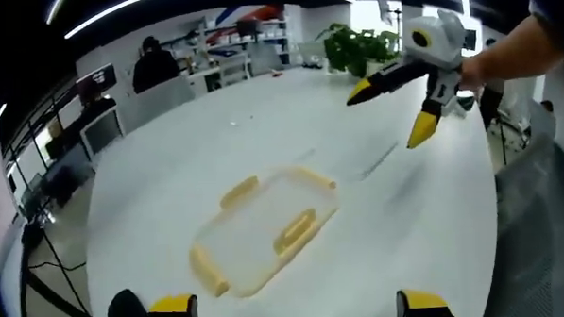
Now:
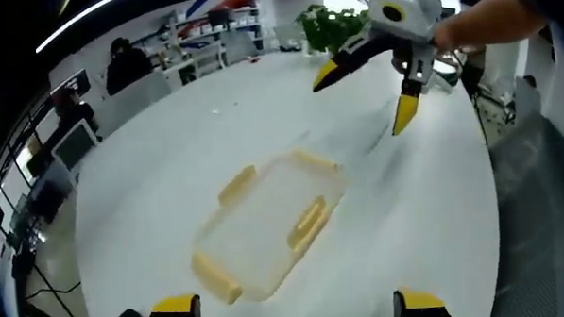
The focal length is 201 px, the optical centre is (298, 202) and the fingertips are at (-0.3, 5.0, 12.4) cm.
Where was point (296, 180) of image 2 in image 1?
[294, 193]
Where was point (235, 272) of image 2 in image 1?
[224, 269]
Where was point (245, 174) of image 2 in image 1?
[247, 183]
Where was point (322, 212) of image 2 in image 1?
[312, 224]
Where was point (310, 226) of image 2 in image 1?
[297, 236]
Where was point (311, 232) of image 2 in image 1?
[298, 241]
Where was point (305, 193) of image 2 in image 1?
[300, 206]
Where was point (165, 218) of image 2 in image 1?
[172, 216]
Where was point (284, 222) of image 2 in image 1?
[274, 230]
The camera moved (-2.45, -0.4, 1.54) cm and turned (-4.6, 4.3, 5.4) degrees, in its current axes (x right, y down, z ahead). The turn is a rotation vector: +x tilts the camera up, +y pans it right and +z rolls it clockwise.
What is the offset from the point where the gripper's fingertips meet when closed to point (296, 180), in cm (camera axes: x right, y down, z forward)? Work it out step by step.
Match in image 1: (294, 193)
Lens distortion: small
Corrected for the turn = (294, 193) rotated by (4.6, -4.3, -5.4) degrees = (277, 178)
Disparity in x = 277 - 296 = -19 px
Pixels from centre = 277 - 298 = -21 px
Depth = (focal length * move right - pixels from centre * move ahead) / disparity = (201 * (-2.45) - (-21) * 1.54) / (-19) = (-492.45 - (-32.34)) / (-19) = -460.11 / (-19) = 24.2 cm
Right of the camera = (x - centre x) * depth / focal length = (296 - 298) * 24.2 / 201 = -0.2 cm
Down from the camera = (y - centre y) * depth / focal length = (180 - 202) * 24.2 / 201 = -2.6 cm
Offset = (right, down, depth) - fingertips = (-0.2, -2.6, 24.2) - (-0.3, 5.0, 12.4) = (0.1, -7.6, 11.8) cm
Would closing now pinch that exact spot? no
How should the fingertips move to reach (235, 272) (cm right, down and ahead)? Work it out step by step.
Match in image 1: (224, 269)
Lens distortion: too large to triangulate
Estimated depth: about 17.9 cm
Right of the camera: about -6.0 cm
Down from the camera: about 6.7 cm
Offset = (right, down, depth) - fingertips = (-6.0, 6.7, 17.9) - (-0.3, 5.0, 12.4) = (-5.7, 1.7, 5.5) cm
Would closing now pinch that exact spot? no
